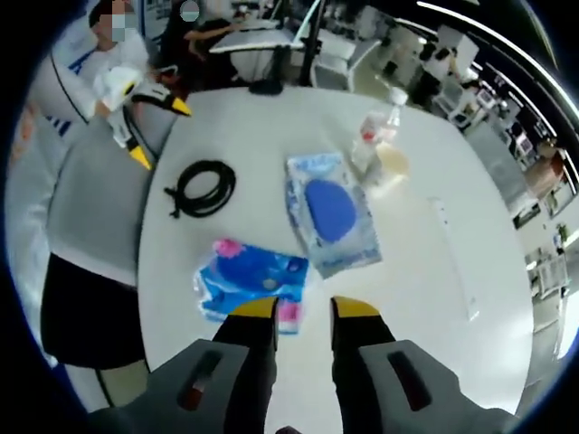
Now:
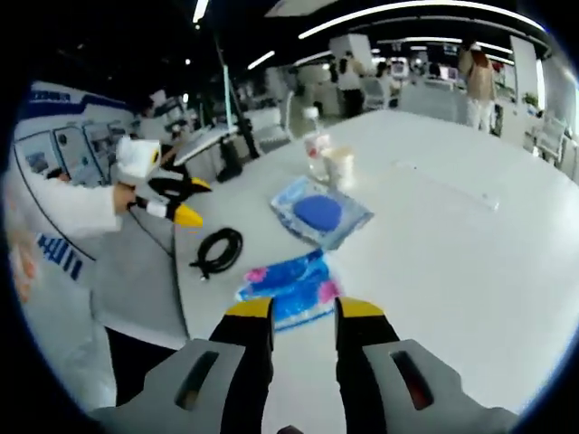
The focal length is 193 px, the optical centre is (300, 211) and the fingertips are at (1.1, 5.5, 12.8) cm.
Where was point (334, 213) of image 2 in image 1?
[344, 221]
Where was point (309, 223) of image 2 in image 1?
[313, 216]
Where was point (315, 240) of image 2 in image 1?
[307, 243]
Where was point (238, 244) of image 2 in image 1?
[227, 191]
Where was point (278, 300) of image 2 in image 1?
[236, 297]
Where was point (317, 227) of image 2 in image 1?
[317, 227]
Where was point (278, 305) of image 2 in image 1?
[234, 299]
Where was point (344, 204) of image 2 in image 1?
[360, 217]
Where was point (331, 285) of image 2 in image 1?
[294, 309]
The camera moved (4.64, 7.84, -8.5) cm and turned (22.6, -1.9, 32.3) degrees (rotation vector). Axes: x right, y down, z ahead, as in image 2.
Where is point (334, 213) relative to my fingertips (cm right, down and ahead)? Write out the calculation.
Match in image 1: (344, 221)
Lens distortion: small
Without the rotation = (344, 221) rotated by (-22.6, 1.9, -32.3) degrees = (375, 269)
Shift in y = 269 - 213 = 56 px
Pixels from centre = 269 - 211 = 58 px
Depth = (focal length * move down - pixels from centre * move ahead) / shift = (193 * 7.84 - 58 * (-8.5)) / 56 = (1513.12 - (-493)) / 56 = 2006.12 / 56 = 35.8 cm
Right of the camera ~ 6.4 cm
Down from the camera ~ 0.5 cm
Offset = (right, down, depth) - fingertips = (6.4, 0.5, 35.8) - (1.1, 5.5, 12.8) = (5.3, -5.0, 23.0) cm
Is that point where the fingertips would close? no
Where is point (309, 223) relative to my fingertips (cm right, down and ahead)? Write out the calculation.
Match in image 1: (313, 216)
Lens distortion: small
Without the rotation = (313, 216) rotated by (-22.6, 1.9, -32.3) degrees = (344, 282)
Shift in y = 282 - 223 = 59 px
Pixels from centre = 282 - 211 = 71 px
Depth = (focal length * move down - pixels from centre * move ahead) / shift = (193 * 7.84 - 71 * (-8.5)) / 59 = (1513.12 - (-603.5)) / 59 = 2116.62 / 59 = 35.9 cm
Right of the camera ~ 1.8 cm
Down from the camera ~ 2.4 cm
Offset = (right, down, depth) - fingertips = (1.8, 2.4, 35.9) - (1.1, 5.5, 12.8) = (0.7, -3.1, 23.1) cm
Is that point where the fingertips would close? no
